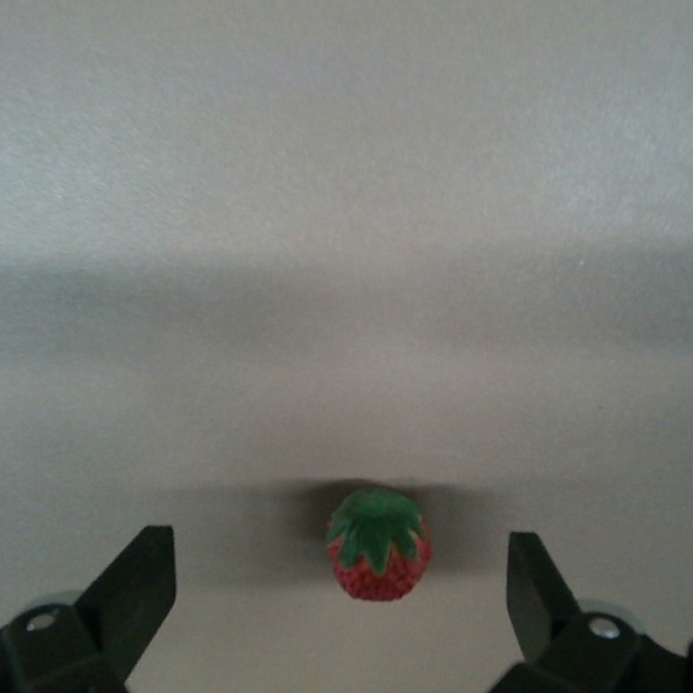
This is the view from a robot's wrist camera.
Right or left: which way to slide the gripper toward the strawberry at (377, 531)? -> right
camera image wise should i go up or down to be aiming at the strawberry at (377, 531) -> up
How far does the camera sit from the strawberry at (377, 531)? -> 15.9 centimeters
